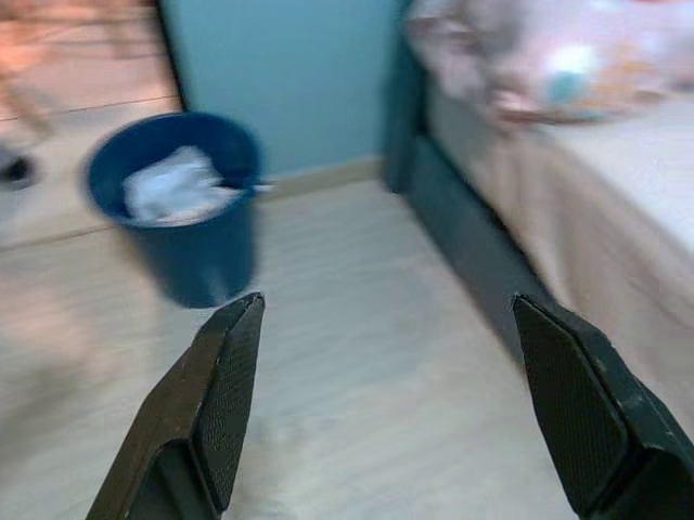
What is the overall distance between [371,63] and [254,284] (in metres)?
0.53

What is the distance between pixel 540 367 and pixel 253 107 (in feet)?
3.01

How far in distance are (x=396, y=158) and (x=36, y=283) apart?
32.64 inches

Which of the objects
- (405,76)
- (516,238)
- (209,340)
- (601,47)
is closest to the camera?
(209,340)

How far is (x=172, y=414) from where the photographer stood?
68 mm

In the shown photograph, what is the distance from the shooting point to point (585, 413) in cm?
7.7

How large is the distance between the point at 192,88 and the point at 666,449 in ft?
3.03

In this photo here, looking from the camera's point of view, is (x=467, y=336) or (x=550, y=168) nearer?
(x=550, y=168)

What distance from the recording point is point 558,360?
0.09 metres

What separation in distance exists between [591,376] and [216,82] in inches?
35.67

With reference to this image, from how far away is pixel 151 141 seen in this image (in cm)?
85.4

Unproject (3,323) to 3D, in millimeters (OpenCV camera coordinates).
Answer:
(-686, 137, 868)

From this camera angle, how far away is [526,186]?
646 millimetres

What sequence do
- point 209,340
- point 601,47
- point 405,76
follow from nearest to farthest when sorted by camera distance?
point 209,340, point 601,47, point 405,76

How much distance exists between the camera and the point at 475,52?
686 millimetres

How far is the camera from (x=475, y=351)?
865 millimetres

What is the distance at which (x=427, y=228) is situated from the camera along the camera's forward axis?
1.00 m

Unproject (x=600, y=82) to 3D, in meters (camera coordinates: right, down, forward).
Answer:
(0.324, -0.221, 0.563)

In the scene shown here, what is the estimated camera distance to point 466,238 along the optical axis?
0.85 metres

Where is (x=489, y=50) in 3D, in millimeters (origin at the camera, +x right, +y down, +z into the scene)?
(209, -304, 651)

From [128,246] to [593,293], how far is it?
3.040ft

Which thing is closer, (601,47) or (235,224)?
(601,47)

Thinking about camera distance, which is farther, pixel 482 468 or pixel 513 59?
pixel 482 468
